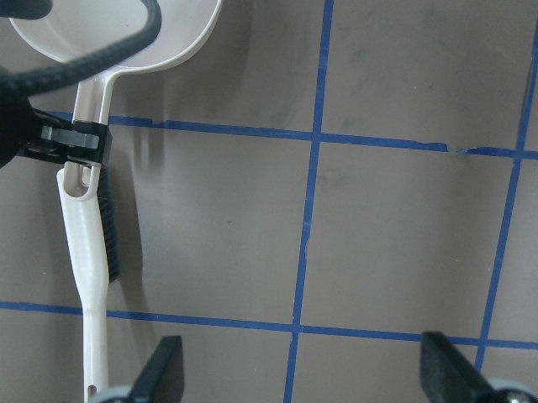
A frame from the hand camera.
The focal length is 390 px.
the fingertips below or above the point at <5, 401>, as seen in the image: above
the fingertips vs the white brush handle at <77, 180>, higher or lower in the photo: lower
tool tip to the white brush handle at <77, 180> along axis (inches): 9.8
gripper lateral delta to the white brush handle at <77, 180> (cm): left: 21.3
